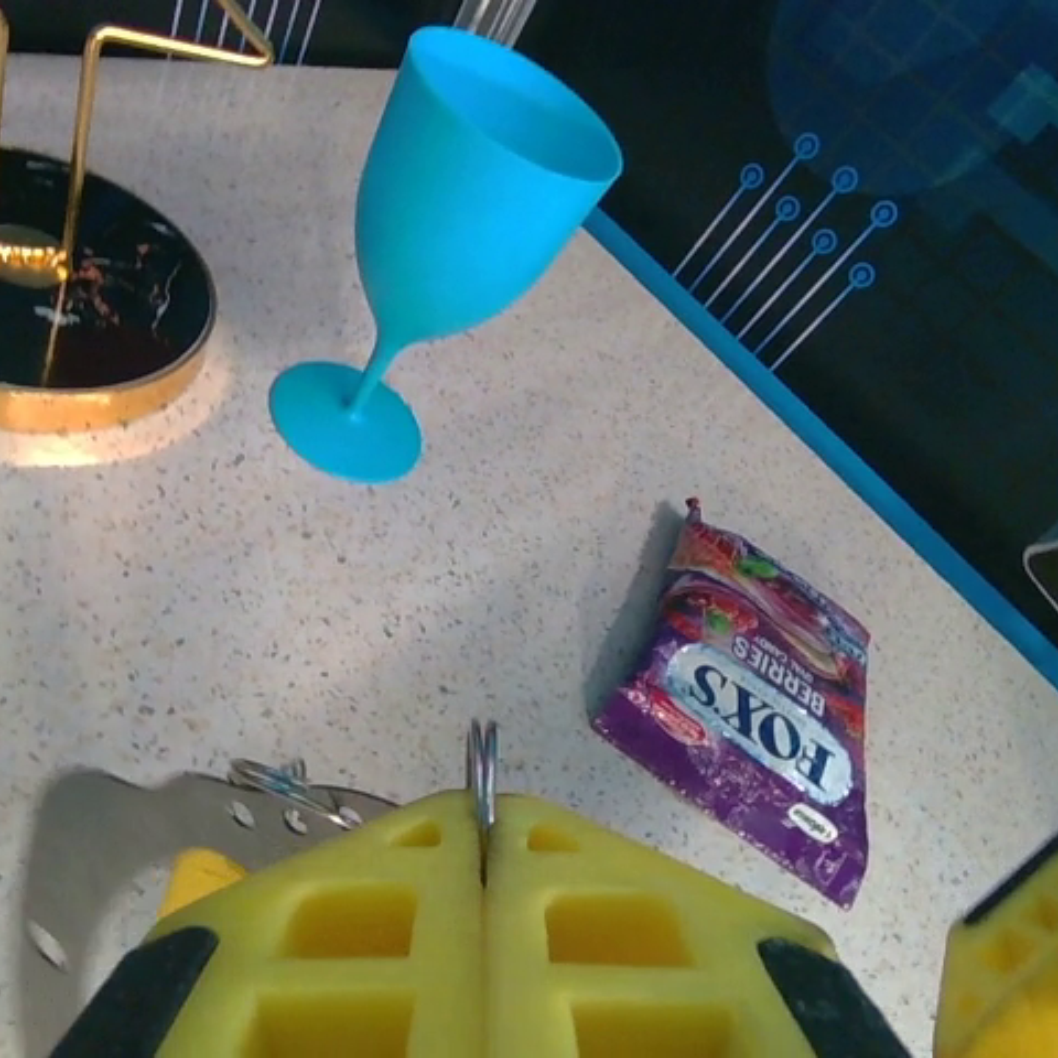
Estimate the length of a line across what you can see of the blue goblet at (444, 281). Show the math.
Physical size ≈ 18.3 cm
Edge pixels: (365, 482), (532, 62)
Apparent size = sqrt((532 - 365)^2 + (482 - 62)^2) = 452 px
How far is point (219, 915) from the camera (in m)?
0.07
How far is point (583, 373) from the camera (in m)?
0.53
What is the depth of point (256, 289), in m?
0.43
